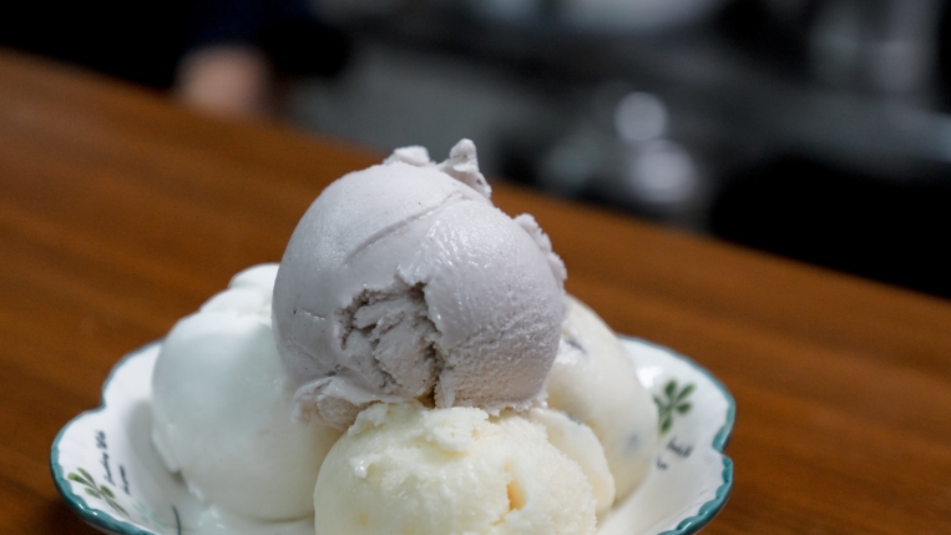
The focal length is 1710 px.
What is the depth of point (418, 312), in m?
0.356
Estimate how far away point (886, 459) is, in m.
0.437
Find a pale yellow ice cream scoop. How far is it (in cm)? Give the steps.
Position in the image: (446, 499)
Endpoints: (314, 501), (595, 496)
Size in the image = sqrt((595 - 314)^2 + (501 - 496)^2) = 281 px
Physical size: about 5.7 cm
Distance from the camera = focal length * physical size / size in the image = 1710 * 5.7 / 281 = 34.7 cm
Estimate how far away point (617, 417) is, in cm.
38.3
